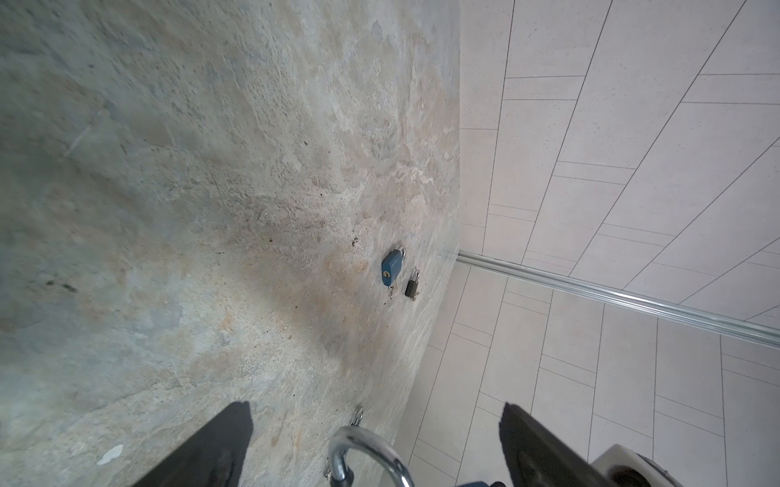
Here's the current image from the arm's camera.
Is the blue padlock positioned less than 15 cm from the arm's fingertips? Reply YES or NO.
NO
